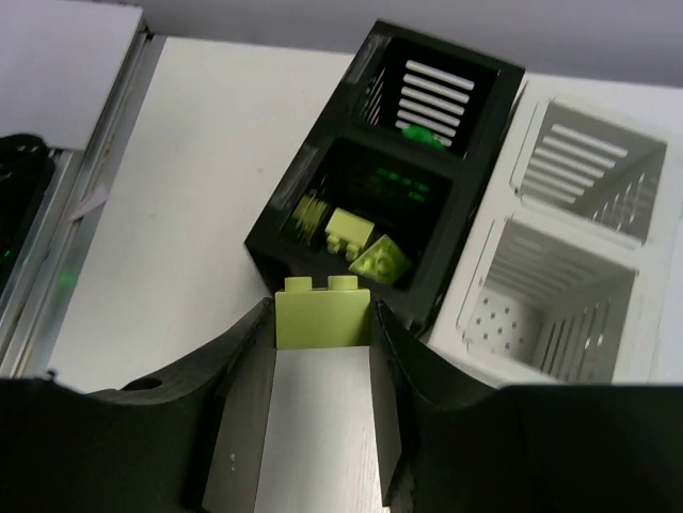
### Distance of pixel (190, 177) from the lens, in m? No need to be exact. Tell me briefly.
The distance between the lens and pixel (190, 177) is 0.39 metres.

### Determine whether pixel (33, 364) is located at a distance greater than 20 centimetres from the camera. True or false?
true

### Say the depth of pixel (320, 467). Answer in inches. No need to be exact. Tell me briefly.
In camera coordinates, pixel (320, 467) has a depth of 12 inches.

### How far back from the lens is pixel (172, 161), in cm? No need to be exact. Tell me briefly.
Looking through the camera, pixel (172, 161) is about 40 centimetres away.

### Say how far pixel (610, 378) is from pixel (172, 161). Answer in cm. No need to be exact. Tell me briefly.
distance from pixel (610, 378) to pixel (172, 161) is roughly 38 centimetres

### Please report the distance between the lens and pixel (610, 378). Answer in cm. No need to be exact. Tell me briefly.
Pixel (610, 378) lies at roughly 20 centimetres from the camera.

